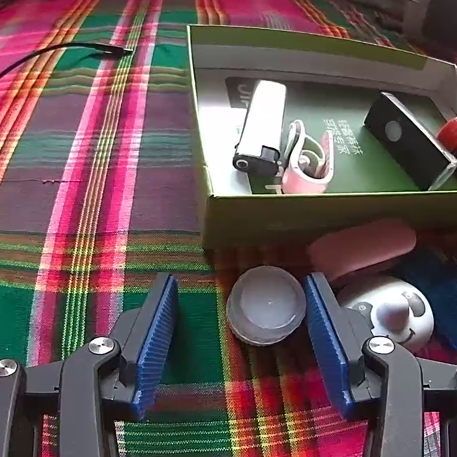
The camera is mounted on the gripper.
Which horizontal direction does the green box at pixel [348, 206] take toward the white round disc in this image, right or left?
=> left
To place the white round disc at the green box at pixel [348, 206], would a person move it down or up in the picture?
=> up
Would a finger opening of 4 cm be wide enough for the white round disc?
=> yes
